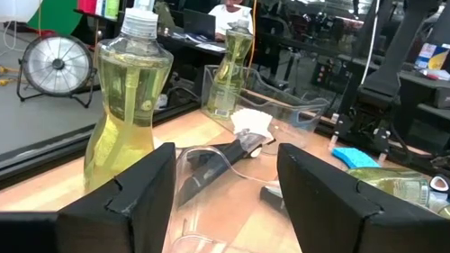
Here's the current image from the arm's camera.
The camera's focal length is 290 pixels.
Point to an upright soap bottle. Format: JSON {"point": [128, 95]}
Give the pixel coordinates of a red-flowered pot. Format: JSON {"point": null}
